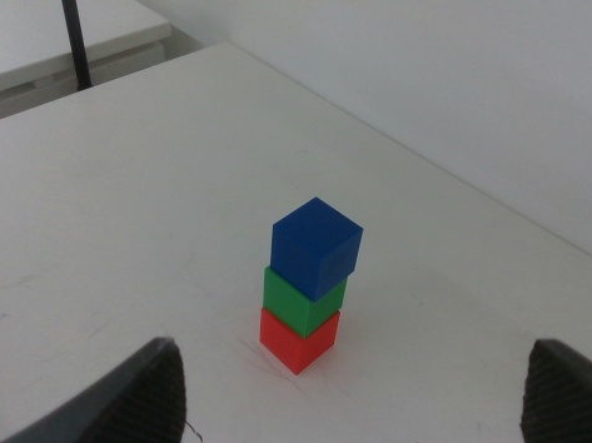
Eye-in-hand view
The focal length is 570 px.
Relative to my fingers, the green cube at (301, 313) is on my left.
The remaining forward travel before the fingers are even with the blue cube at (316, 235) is thirty centimetres.
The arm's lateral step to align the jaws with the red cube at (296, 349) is four centimetres to the left.
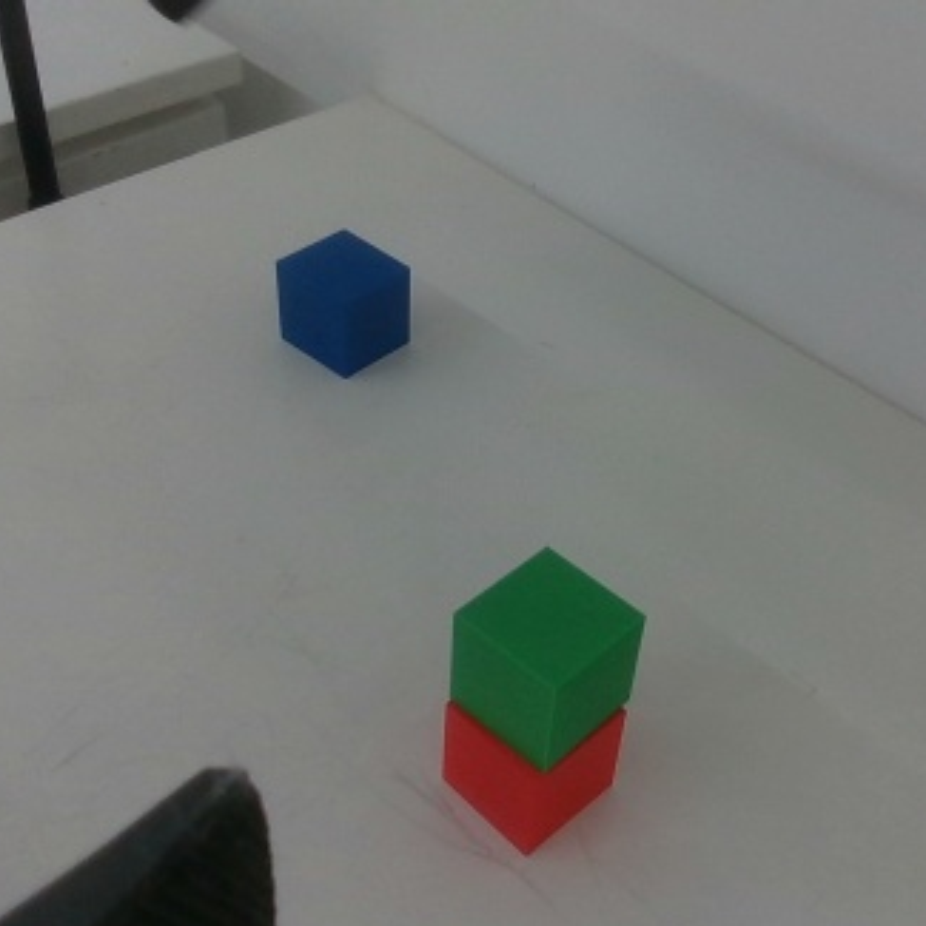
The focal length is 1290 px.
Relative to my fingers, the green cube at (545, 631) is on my left.
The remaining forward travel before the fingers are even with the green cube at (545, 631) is thirty-two centimetres.
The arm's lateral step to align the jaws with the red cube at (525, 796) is four centimetres to the left.
